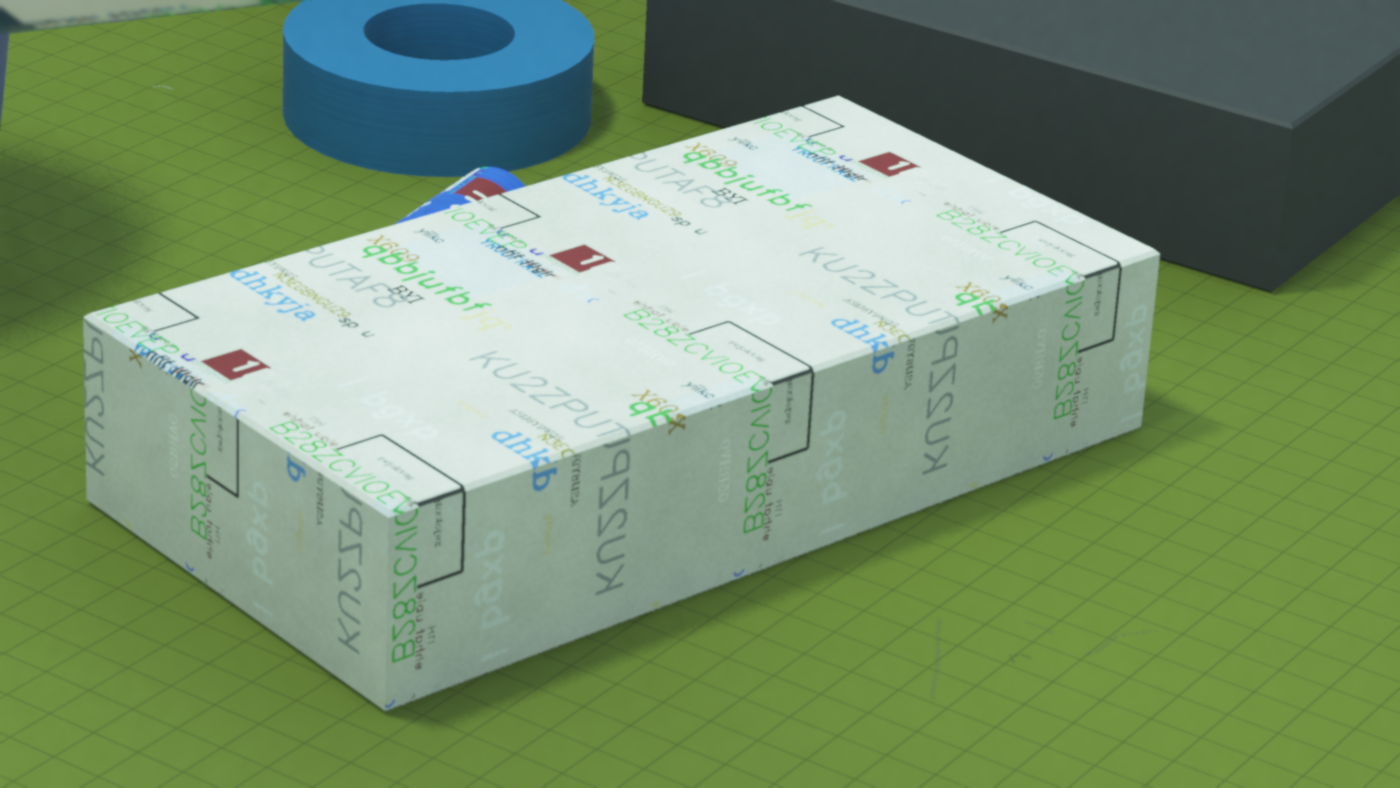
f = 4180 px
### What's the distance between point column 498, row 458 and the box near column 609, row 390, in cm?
Around 3.1 centimetres.

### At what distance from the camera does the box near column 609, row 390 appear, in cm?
About 69.7 centimetres from the camera.

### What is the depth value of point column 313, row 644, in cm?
Roughly 68.3 centimetres from the viewpoint.

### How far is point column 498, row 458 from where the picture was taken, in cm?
The depth is 67.3 centimetres.

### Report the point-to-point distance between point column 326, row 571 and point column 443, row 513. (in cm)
Estimated: 2.4 centimetres.

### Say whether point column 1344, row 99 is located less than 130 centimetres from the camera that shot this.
Yes.

